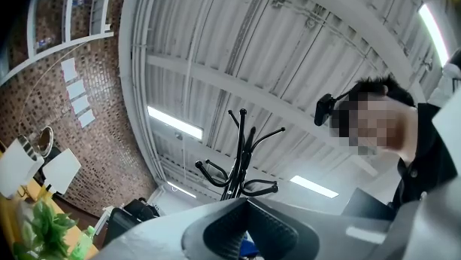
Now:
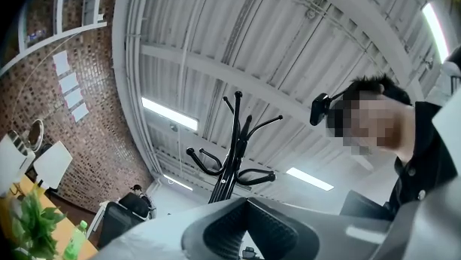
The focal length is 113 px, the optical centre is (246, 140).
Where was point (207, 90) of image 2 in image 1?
[212, 100]
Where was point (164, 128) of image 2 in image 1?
[169, 136]
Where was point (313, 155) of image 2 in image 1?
[317, 162]
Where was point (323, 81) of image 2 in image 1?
[325, 89]
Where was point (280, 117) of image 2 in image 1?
[283, 129]
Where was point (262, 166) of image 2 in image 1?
[266, 174]
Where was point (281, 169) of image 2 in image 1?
[285, 177]
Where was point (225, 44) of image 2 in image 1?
[228, 55]
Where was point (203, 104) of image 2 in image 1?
[207, 113]
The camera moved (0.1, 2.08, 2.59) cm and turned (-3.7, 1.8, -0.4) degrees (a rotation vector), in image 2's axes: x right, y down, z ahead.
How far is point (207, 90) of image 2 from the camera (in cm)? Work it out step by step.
Same point in image 1: (212, 100)
Lens distortion: small
Corrected for the turn = (212, 100) rotated by (3.7, -1.8, 0.4) degrees = (207, 91)
Disparity in y = 91 - 90 = 1 px, too small to triangulate
Estimated depth ~ 183.6 cm
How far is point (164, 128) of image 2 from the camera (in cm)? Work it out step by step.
Same point in image 1: (169, 136)
Lens distortion: too large to triangulate
Estimated depth ~ 246.3 cm
